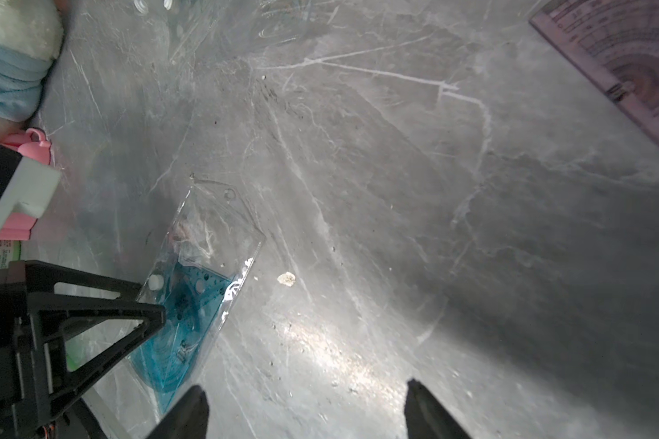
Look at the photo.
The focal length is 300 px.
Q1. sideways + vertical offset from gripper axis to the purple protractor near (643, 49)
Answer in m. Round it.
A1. Right 0.14 m, up 0.10 m

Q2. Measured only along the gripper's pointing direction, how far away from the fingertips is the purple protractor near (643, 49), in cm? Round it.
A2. Around 8 cm

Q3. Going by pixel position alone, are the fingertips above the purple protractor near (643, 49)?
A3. No

